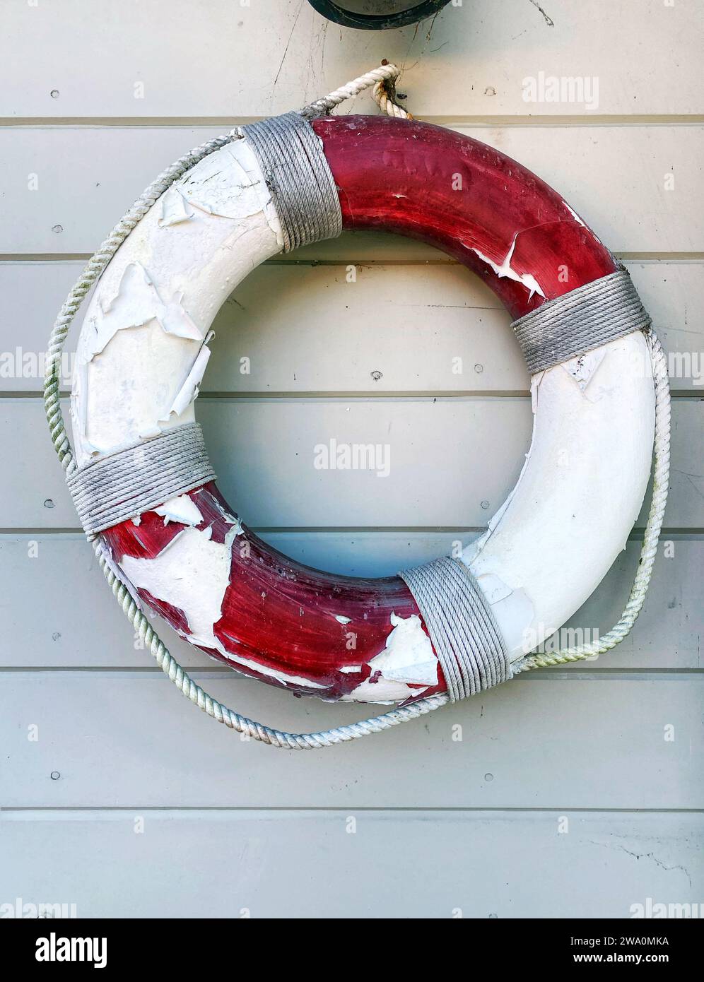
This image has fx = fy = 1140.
1. Measure how far the surface at <556, 798> and the life ring @ <202, 523> are from each other. Measure in feet. Leave out the unit.
2
2. Depth reading at the life ring @ <202, 523>? Measure in feet. Leave out the unit.
5
3. Give the depth of the surface at <396, 328> relative to the camera. Measure in feet. Leave out the unit.
5
4. What's the depth of the surface at <556, 798> in this frame? Measure in feet. Leave out the unit.
5
